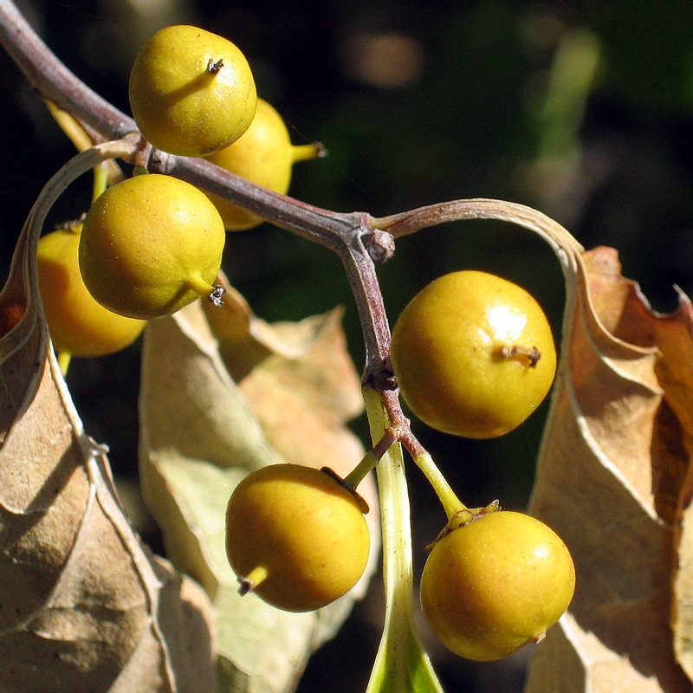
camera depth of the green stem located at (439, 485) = 0.065 m
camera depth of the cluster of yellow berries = 0.063 m
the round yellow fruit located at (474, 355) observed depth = 0.063 m
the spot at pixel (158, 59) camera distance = 0.064 m
